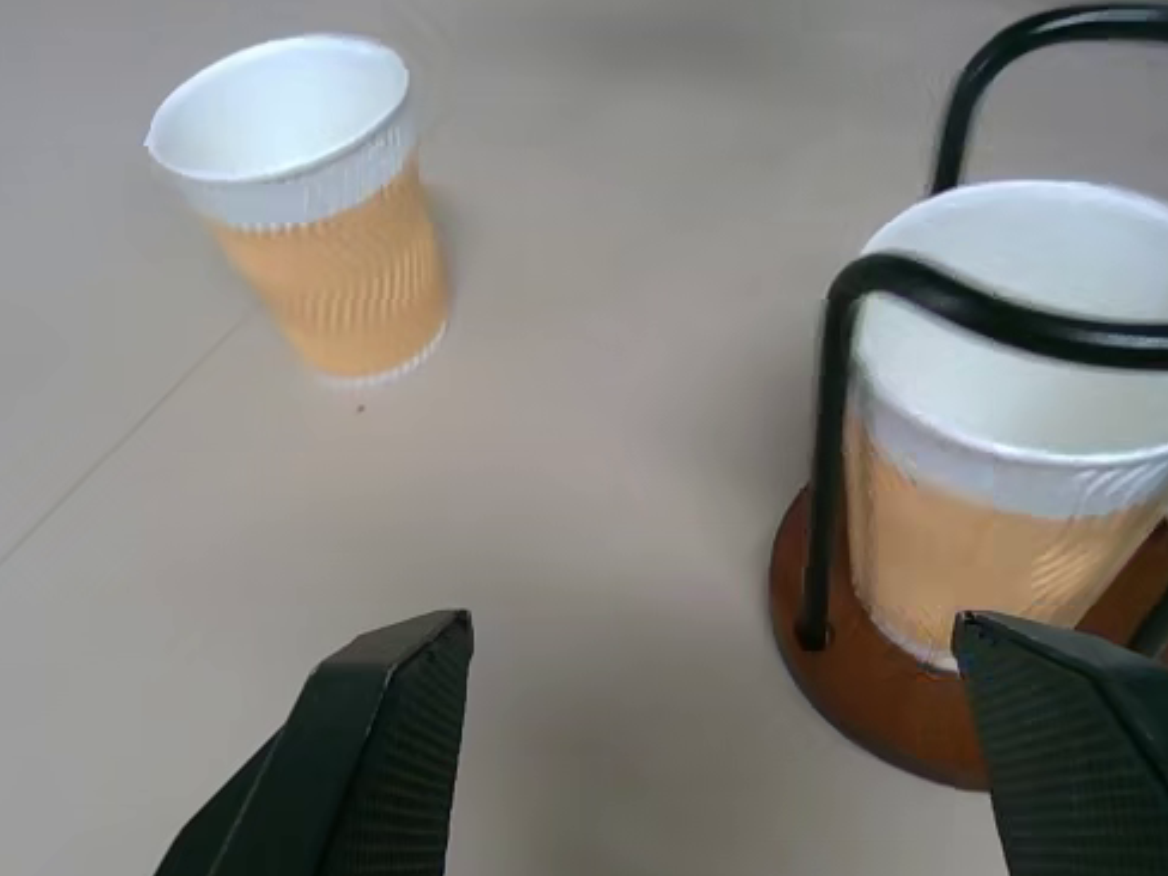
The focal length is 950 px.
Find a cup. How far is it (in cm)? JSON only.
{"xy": [283, 142], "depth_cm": 30.5}
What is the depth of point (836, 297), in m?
0.154
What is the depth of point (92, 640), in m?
0.281
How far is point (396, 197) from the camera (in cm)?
27.7
